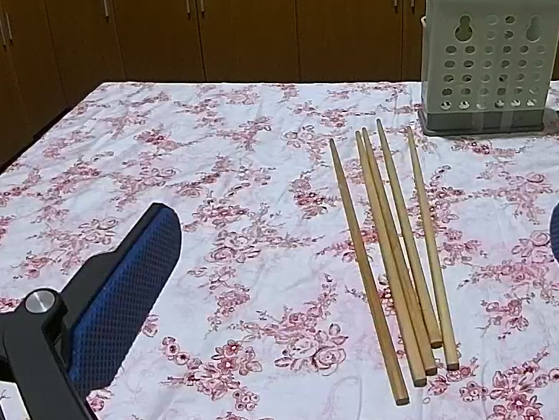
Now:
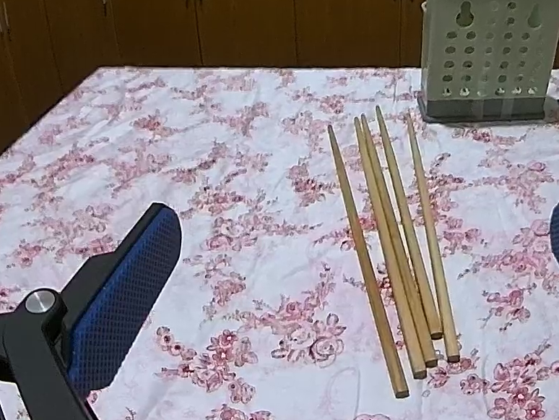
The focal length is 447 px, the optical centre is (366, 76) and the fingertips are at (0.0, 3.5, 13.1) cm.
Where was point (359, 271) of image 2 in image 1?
[360, 282]
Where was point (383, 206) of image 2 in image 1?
[384, 218]
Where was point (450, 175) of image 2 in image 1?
[450, 187]
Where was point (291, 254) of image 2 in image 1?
[294, 266]
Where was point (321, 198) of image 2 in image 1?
[323, 211]
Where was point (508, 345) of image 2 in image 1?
[507, 353]
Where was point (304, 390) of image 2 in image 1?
[307, 397]
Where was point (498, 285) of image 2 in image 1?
[497, 295]
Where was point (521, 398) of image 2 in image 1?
[520, 405]
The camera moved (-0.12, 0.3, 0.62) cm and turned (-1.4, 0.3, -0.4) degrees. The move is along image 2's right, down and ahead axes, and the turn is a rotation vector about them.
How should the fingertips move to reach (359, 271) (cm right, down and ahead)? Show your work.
Match in image 1: (360, 282)
Lens distortion: too large to triangulate
Estimated depth ≈ 25.3 cm
Right of the camera ≈ -0.4 cm
Down from the camera ≈ 11.9 cm
From the fingertips = (right, down, depth) - fingertips = (-0.4, 11.9, 25.3) - (0.0, 3.5, 13.1) = (-0.4, 8.4, 12.2) cm
Between the fingers? no
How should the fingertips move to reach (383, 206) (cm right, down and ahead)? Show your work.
Match in image 1: (384, 218)
Lens distortion: small
With the camera's turn undone = (384, 218) rotated by (1.4, -0.3, 0.4) degrees = (381, 206)
Parallax in x = 381 - 383 = -2 px, too small to triangulate
Estimated depth ≈ 30.6 cm
Right of the camera ≈ 1.3 cm
Down from the camera ≈ 9.2 cm
From the fingertips = (right, down, depth) - fingertips = (1.3, 9.2, 30.6) - (0.0, 3.5, 13.1) = (1.3, 5.7, 17.5) cm
Between the fingers? no
